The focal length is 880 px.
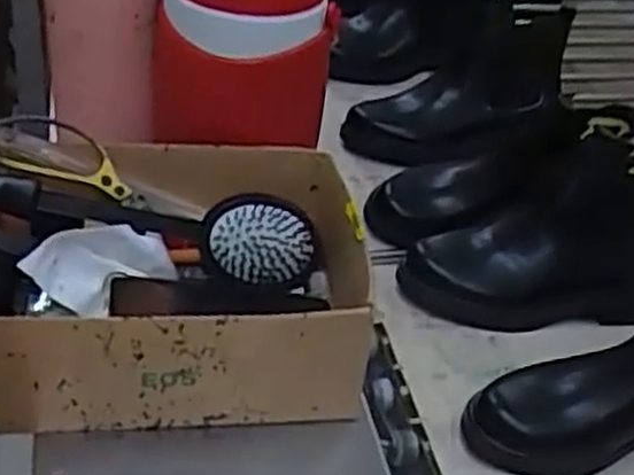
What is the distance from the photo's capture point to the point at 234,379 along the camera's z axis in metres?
0.582

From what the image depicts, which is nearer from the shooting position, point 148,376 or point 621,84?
point 148,376

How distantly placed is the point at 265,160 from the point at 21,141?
18.4 centimetres

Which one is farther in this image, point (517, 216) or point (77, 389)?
point (517, 216)

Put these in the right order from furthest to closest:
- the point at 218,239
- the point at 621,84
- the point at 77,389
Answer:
the point at 621,84 > the point at 218,239 > the point at 77,389

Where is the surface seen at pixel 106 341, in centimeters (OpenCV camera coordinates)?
(-12.8, 6.3, 53.9)

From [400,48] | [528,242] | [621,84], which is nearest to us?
[528,242]

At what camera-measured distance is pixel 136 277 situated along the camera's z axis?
0.629m

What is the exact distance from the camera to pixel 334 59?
41.87 inches

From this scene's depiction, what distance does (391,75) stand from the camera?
3.517 feet

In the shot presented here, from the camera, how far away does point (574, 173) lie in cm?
77.2

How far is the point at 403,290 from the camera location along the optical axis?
0.783 meters

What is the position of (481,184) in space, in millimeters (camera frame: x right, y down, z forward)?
(157, -51, 839)

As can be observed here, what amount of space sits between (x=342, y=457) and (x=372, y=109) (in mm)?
472

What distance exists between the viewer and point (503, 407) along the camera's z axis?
2.079 ft

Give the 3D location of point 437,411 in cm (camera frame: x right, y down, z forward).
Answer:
(9.3, 13.5, 68.0)

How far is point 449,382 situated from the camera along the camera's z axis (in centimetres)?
69.3

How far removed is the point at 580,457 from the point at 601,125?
0.289 meters

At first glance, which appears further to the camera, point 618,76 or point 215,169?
point 618,76

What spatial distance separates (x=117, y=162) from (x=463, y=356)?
0.320 metres

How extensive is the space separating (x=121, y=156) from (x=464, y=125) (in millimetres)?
413

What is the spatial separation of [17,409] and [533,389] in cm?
36.2

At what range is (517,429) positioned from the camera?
62.1 cm
